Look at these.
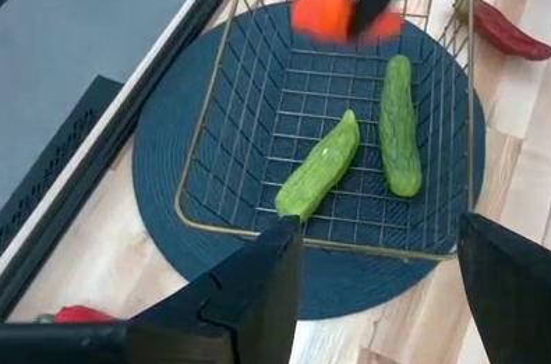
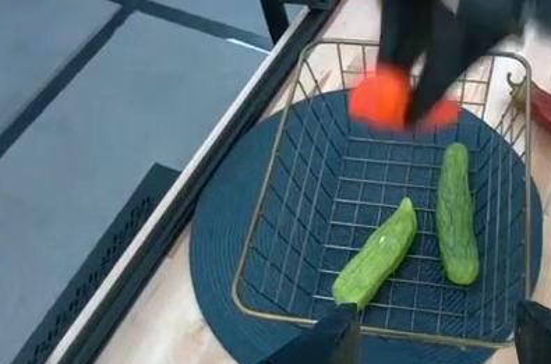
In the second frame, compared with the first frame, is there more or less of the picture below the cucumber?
less
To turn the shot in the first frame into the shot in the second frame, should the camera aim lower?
no
